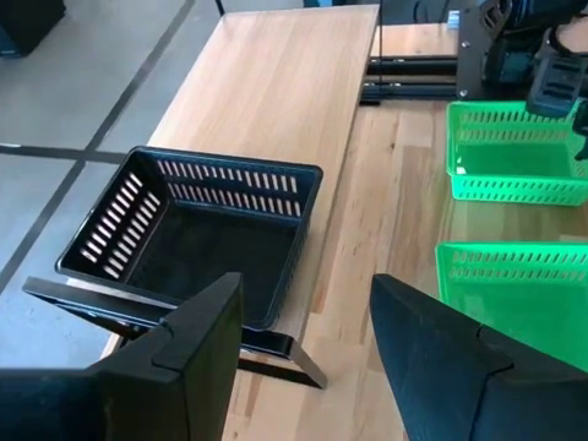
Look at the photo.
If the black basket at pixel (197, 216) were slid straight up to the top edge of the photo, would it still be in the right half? no
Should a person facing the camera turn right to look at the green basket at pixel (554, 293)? no
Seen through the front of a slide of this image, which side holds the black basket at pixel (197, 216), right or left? left
